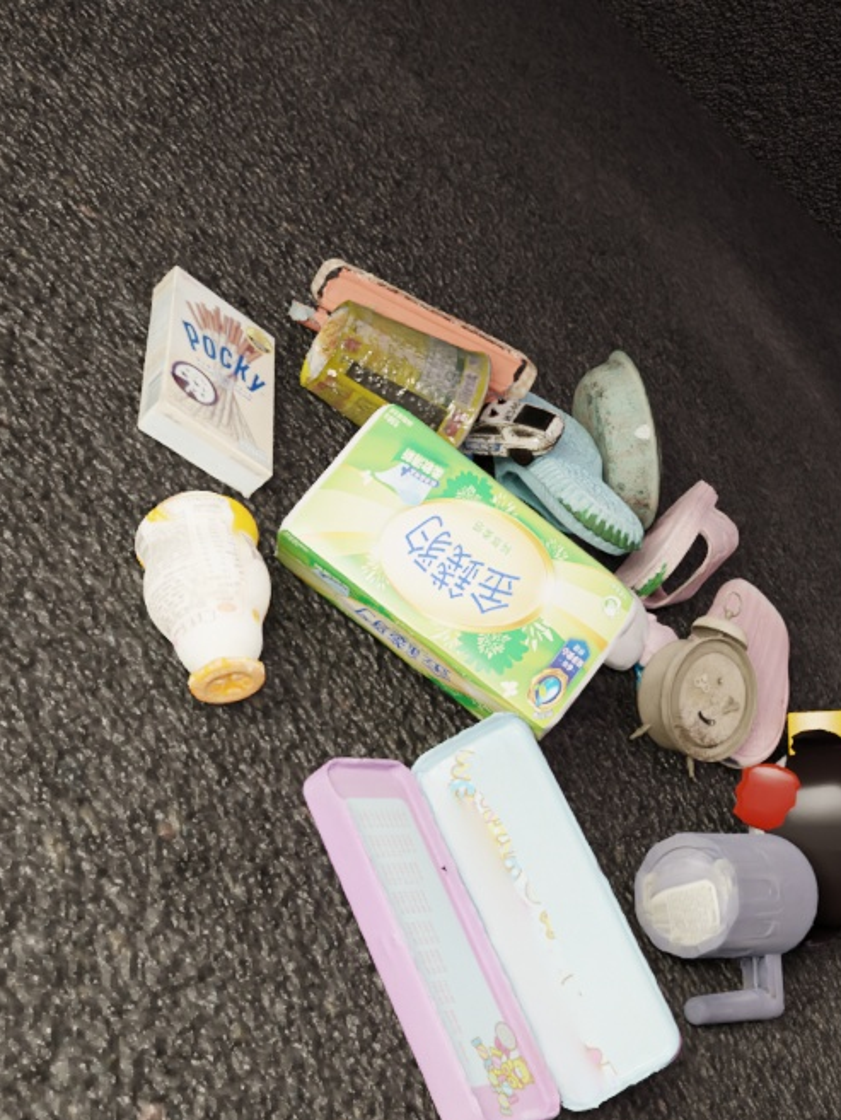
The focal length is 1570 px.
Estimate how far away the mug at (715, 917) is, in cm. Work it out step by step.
Endpoints: (722, 832), (722, 1024)
Actual size ≈ 12.5 cm
Size in the image = 1024 − 832 = 192 px
Depth = focal length × actual size ÷ size in the image = 1570 × 12.5 ÷ 192 = 102.2 cm
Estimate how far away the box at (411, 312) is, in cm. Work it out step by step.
Endpoints: (309, 285), (525, 393)
Actual size ≈ 17.8 cm
Size in the image = √((525 − 309)² + (393 − 285)²) = 241 px
Depth = focal length × actual size ÷ size in the image = 1570 × 17.8 ÷ 241 = 116.0 cm
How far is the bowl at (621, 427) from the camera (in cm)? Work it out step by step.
Endpoints: (587, 371), (657, 513)
Actual size ≈ 13.6 cm
Size in the image = √((657 − 587)² + (513 − 371)²) = 158 px
Depth = focal length × actual size ÷ size in the image = 1570 × 13.6 ÷ 158 = 135.1 cm
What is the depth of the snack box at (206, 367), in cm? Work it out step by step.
Endpoints: (173, 267), (250, 495)
Actual size ≈ 14.8 cm
Size in the image = √((250 − 173)² + (495 − 267)²) = 241 px
Depth = focal length × actual size ÷ size in the image = 1570 × 14.8 ÷ 241 = 96.4 cm
